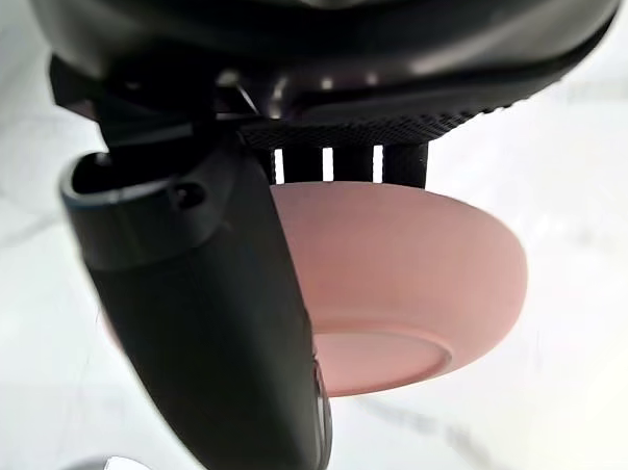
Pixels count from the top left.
Q1. From the camera, how far is point (121, 406)?
A1. approx. 17.2 in

Q2. Please report the distance between the lens and point (465, 323).
A2. approx. 4.3 in

Q3. Is point (301, 192) more distant from the camera than 2.6 in?
A3. yes

Q4. Say how far point (272, 138) is from point (616, 145).
A4. approx. 20.2 in

Q5. Could you work out the distance between point (121, 406) and point (301, 192)?
A5. approx. 19.5 in

Q6. Out of point (272, 138) and point (477, 413), which is closer in?
A6. point (272, 138)

